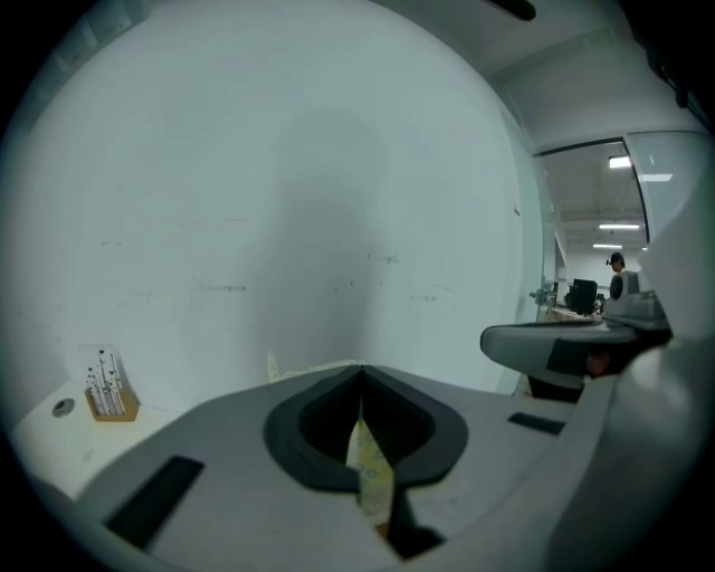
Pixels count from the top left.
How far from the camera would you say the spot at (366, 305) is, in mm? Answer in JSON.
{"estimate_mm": 308}

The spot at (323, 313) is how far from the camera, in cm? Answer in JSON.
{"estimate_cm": 27.6}

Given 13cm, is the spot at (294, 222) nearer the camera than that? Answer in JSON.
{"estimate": false}

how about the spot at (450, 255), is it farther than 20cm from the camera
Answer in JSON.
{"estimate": true}

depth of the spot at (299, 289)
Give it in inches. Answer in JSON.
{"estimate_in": 10.1}

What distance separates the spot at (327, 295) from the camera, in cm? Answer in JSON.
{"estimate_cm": 27.6}

